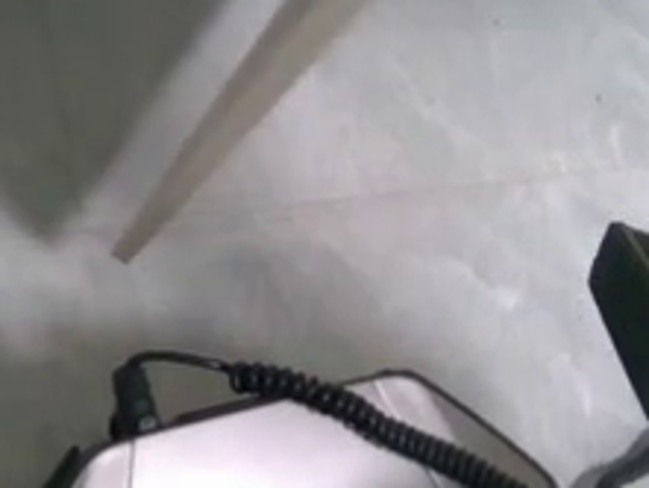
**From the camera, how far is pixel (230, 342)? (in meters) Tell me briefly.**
Looking through the camera, pixel (230, 342) is about 0.927 m away.

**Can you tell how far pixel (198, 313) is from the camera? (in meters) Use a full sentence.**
Relative to the camera, pixel (198, 313) sits at a depth of 0.923 m.

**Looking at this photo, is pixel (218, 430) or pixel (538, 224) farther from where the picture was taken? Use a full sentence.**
Out of pixel (218, 430) and pixel (538, 224), the one further from the camera is pixel (538, 224).

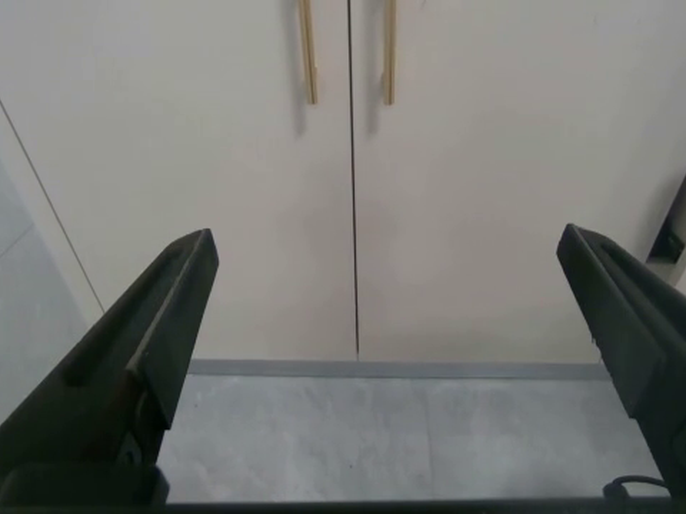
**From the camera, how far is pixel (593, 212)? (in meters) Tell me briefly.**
Looking through the camera, pixel (593, 212) is about 0.586 m away.

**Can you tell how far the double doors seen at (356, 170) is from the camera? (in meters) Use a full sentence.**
Relative to the camera, the double doors seen at (356, 170) sit at a depth of 0.567 m.

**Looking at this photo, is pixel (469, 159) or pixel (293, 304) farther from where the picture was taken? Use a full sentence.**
Out of pixel (469, 159) and pixel (293, 304), the one further from the camera is pixel (293, 304).

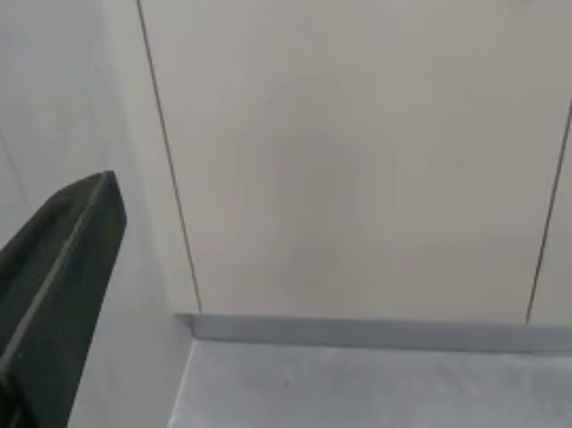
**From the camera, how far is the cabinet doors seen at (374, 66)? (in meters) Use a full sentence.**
Looking through the camera, the cabinet doors seen at (374, 66) are about 0.634 m away.

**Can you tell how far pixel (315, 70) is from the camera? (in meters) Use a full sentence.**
Relative to the camera, pixel (315, 70) sits at a depth of 0.642 m.

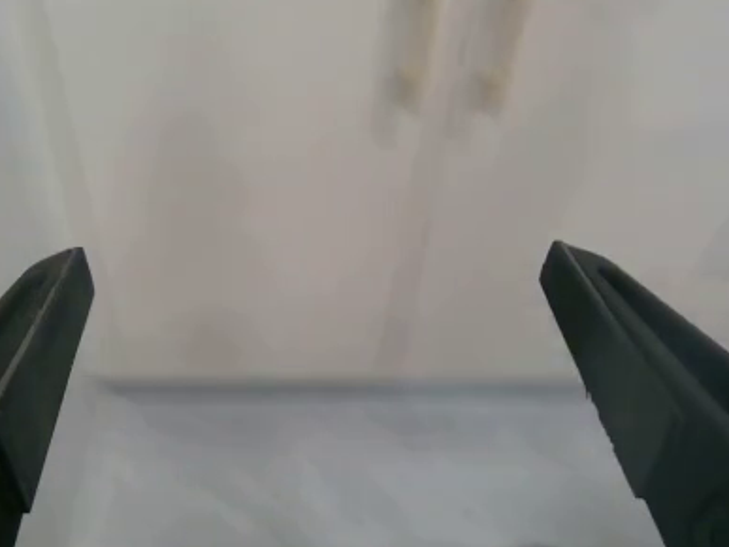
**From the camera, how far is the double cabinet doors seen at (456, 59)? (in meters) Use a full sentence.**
Looking through the camera, the double cabinet doors seen at (456, 59) are about 0.628 m away.

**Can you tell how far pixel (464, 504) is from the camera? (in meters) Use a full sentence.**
Relative to the camera, pixel (464, 504) sits at a depth of 0.974 m.

